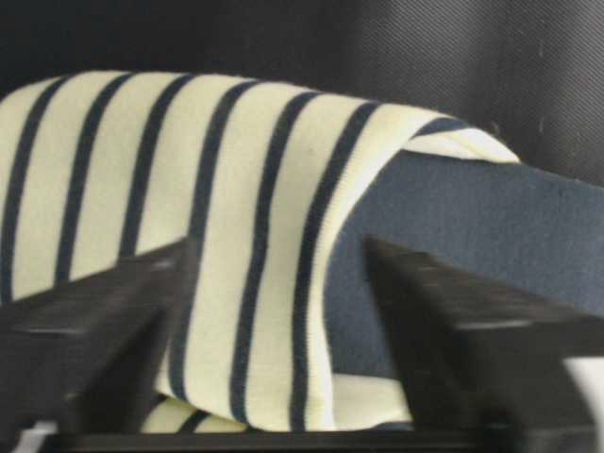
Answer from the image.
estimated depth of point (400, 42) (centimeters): 20.5
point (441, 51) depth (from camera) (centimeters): 20.5
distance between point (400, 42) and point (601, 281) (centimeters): 10.6
